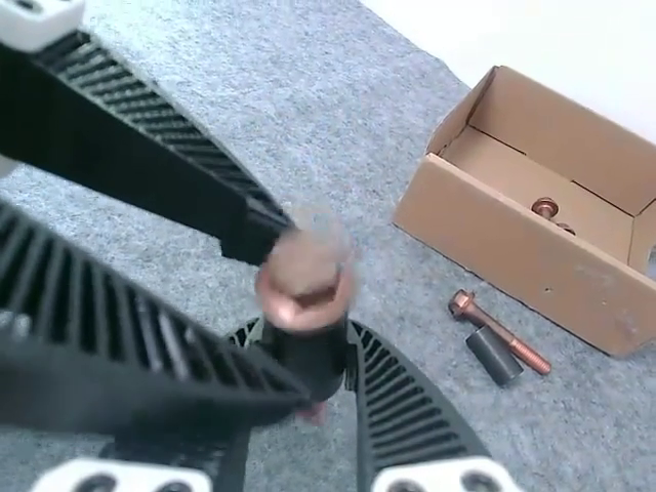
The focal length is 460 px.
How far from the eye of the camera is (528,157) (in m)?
0.455

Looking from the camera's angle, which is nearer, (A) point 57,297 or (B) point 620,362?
(A) point 57,297

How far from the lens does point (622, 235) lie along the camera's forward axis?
41.7 cm

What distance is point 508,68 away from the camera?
1.376ft

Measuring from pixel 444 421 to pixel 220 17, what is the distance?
482mm

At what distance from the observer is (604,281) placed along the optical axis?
0.949 feet

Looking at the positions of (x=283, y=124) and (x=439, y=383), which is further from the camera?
(x=283, y=124)

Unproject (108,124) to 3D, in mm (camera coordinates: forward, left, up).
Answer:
(91, 45, 24)

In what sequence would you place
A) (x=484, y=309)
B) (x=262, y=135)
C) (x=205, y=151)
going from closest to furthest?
(x=205, y=151)
(x=484, y=309)
(x=262, y=135)

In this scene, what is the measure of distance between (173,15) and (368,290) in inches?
13.31

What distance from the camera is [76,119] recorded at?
0.294 ft

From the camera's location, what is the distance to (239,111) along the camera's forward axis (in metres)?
0.382

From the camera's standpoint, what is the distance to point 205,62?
41.3 cm

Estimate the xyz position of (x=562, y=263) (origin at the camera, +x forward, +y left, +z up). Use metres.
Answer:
(0.297, -0.144, -0.011)

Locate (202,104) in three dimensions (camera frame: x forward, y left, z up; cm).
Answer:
(37.6, 11.0, 11.6)

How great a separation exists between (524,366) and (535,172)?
216 mm

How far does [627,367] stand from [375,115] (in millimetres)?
288

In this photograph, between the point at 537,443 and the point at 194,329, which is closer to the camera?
the point at 194,329

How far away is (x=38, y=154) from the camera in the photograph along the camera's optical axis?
93 millimetres

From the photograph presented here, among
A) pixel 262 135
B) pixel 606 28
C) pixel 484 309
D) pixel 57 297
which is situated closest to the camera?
pixel 57 297

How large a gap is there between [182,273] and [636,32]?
0.421 m

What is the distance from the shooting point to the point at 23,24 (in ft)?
0.262
